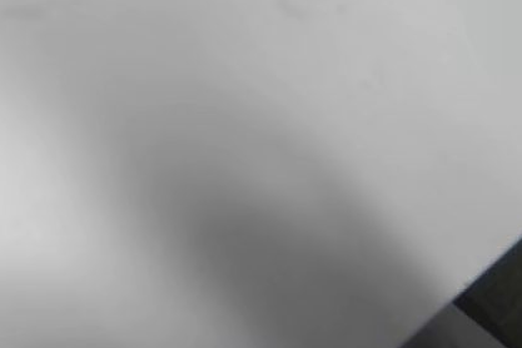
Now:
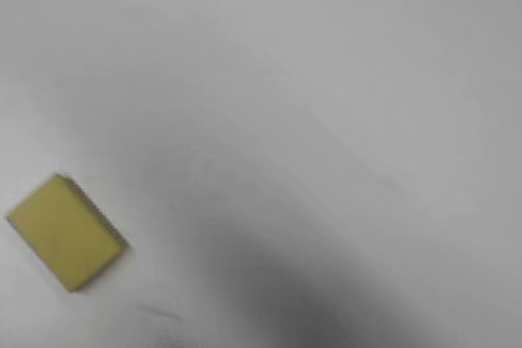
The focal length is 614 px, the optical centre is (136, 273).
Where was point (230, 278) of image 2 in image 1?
[52, 149]
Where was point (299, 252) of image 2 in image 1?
[157, 111]
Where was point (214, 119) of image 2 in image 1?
out of view
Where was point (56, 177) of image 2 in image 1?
out of view
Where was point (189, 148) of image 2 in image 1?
out of view
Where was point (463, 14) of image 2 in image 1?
out of view
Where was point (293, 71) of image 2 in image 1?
out of view
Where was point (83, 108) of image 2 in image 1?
out of view
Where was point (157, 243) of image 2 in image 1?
out of view
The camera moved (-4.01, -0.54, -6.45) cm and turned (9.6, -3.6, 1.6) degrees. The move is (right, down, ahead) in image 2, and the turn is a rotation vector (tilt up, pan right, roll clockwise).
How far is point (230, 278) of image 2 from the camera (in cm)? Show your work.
Same point in image 1: (52, 149)
Lens distortion: small
Without the rotation = (52, 149) rotated by (-9.6, 3.6, -1.6) degrees = (90, 256)
Shift in x = 90 − 230 = -140 px
Pixels from centre = 90 − 136 = -46 px
Depth = (focal length × move right − pixels from centre × move ahead) ÷ shift = (614 × (-4.01) − (-46) × (-6.45)) ÷ (-140) = (-2462.14 − 296.7) ÷ (-140) = -2758.84 ÷ (-140) = 19.7 cm
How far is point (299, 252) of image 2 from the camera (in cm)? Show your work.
Same point in image 1: (157, 111)
Lens distortion: small
Without the rotation = (157, 111) rotated by (-9.6, 3.6, -1.6) degrees = (192, 216)
Shift in x = 192 − 299 = -107 px
Pixels from centre = 192 − 136 = 56 px
Depth = (focal length × move right − pixels from centre × move ahead) ÷ shift = (614 × (-4.01) − 56 × (-6.45)) ÷ (-107) = (-2462.14 − (-361.2)) ÷ (-107) = -2100.94 ÷ (-107) = 19.6 cm
